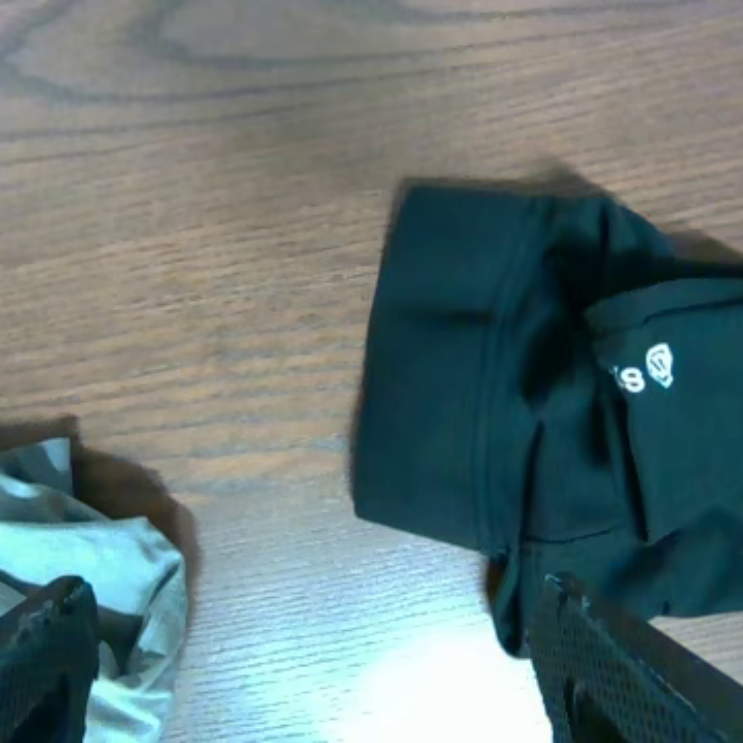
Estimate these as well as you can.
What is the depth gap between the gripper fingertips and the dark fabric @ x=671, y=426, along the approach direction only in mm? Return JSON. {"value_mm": 162}
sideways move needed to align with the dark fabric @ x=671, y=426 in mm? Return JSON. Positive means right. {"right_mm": 144}
